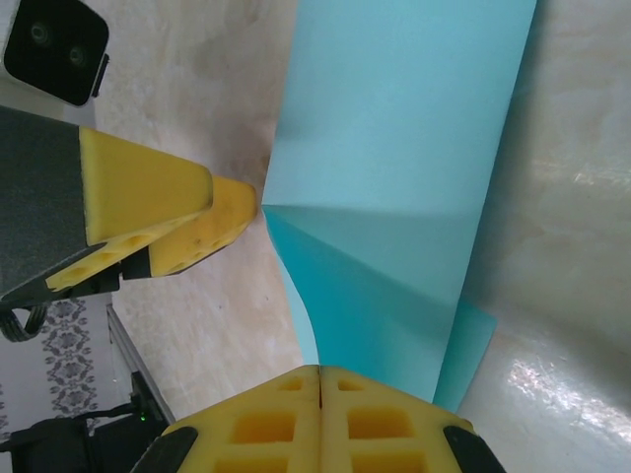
Measured from the camera, the farther of point column 444, row 301 and point column 615, row 344 is point column 444, row 301.
